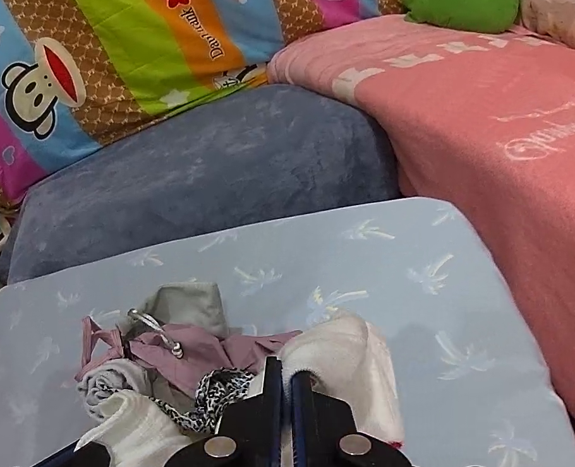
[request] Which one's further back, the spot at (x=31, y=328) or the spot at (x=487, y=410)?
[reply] the spot at (x=31, y=328)
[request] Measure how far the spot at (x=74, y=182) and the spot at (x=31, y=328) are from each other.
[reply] 42.1 cm
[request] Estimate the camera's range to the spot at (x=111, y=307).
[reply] 39.7 cm
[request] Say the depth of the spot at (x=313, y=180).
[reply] 66.7 cm
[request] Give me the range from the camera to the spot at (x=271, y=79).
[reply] 96.1 cm
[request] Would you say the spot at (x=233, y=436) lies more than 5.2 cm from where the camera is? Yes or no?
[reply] yes
